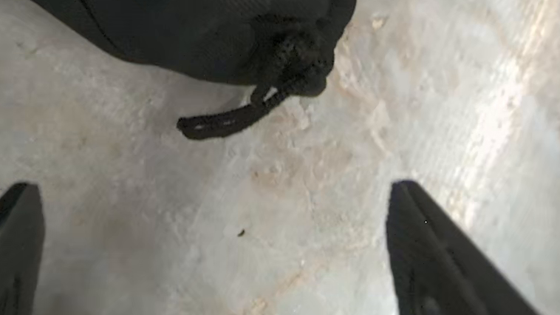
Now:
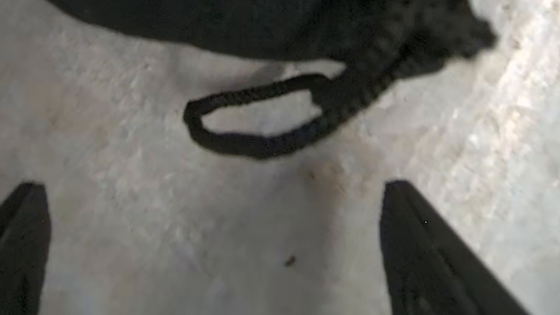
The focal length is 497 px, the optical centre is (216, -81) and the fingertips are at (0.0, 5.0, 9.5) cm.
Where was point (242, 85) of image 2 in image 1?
[213, 112]
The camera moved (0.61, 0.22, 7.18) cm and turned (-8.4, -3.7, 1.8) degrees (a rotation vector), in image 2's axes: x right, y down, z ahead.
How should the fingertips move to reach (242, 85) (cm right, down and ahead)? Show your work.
Match in image 1: (213, 112)
Lens distortion: small, but non-square pixels can throw off triangulation
Depth by eye ~ 12.1 cm
Right of the camera ~ 0.7 cm
Down from the camera ~ 3.8 cm
Offset = (right, down, depth) - fingertips = (0.7, 3.8, 12.1) - (0.0, 5.0, 9.5) = (0.7, -1.2, 2.6) cm
Is that point where the fingertips would close? no
